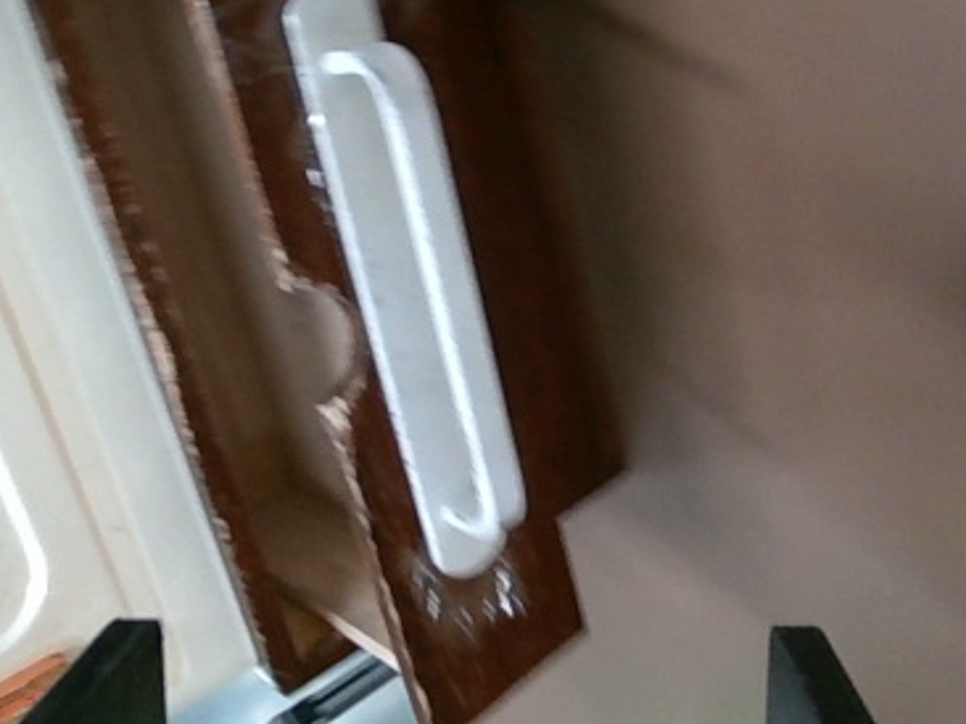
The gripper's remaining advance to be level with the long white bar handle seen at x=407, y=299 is 181mm.
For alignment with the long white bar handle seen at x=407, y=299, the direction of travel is left.
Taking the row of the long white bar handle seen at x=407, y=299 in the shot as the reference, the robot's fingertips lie below it.
